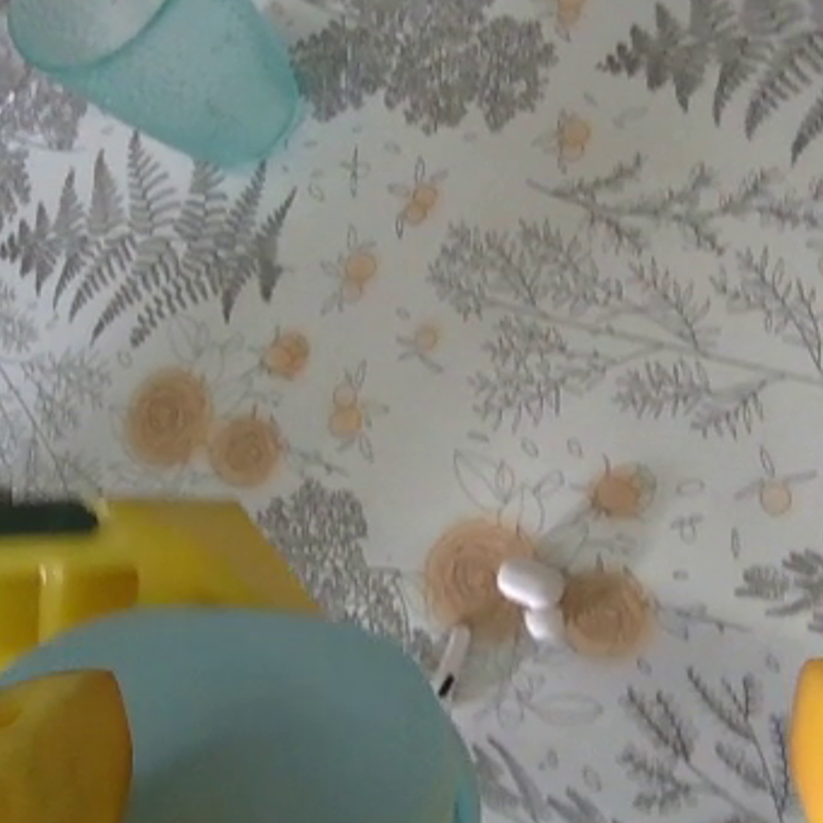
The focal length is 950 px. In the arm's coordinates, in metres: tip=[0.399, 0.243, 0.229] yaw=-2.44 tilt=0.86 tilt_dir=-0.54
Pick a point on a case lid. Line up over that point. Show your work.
Case lid: at (261, 790)
Going straight down, the gripper lands at: (704, 704)
Gap right in the picture ~ -0.021 m
Gap up in the picture ~ -0.007 m
Picture right, in the arm's axes = (cos(yaw), sin(yaw)) = (cos(-2.44), sin(-2.44)) = (-0.764, -0.645)
Picture up, in the arm's axes = (-sin(yaw), cos(yaw)) = (0.645, -0.764)
Move = gap right * picture right + gap up * picture up = -0.021 * (-0.764, -0.645) + (-0.007) * (0.645, -0.764) = (0.012, 0.019) m
Target = tip + move = (0.399, 0.243) + (0.012, 0.019) = (0.411, 0.262) m
Distance to move = sqrt(0.012**2 + 0.019**2) = 0.022 m
Already lined up (within 0.02 m)? 0.022 >= 0.02, so no
